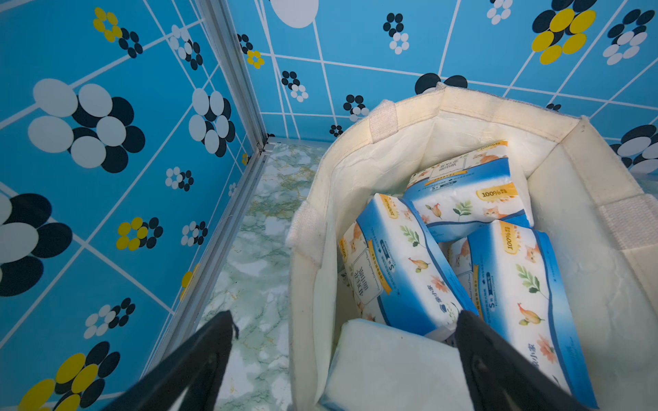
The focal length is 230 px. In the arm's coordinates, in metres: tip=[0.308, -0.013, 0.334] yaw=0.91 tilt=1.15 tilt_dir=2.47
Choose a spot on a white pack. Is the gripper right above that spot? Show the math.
White pack: pixel (391, 370)
Where the gripper would land: (336, 352)
Error right in the image: about 0.036 m
Error up in the image: about -0.011 m
Image right, in the arm's axes = (cos(yaw), sin(yaw)) = (cos(0.91), sin(0.91)) = (0.614, 0.790)
Image up, in the arm's axes = (-sin(yaw), cos(yaw)) = (-0.790, 0.614)
Move = error right * image right + error up * image up = 0.036 * (0.614, 0.790) + (-0.011) * (-0.790, 0.614) = (0.031, 0.022) m
Target = tip + move = (0.308, -0.013) + (0.031, 0.022) = (0.339, 0.009) m
Distance to move = sqrt(0.031^2 + 0.022^2) = 0.038 m
Lined up (within 0.02 m)? 0.038 >= 0.02, so no
